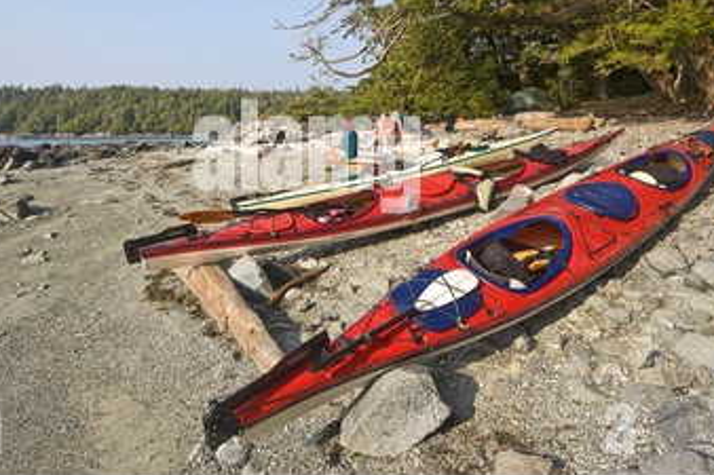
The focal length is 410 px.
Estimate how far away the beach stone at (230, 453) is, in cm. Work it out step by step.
Edges: (213, 453), (250, 453)
Real size ≈ 30.3 cm
Size in pixels = 250 - 213 = 37 px
Depth = focal length * real size / size in pixels = 410 * 30.3 / 37 = 335.8 cm
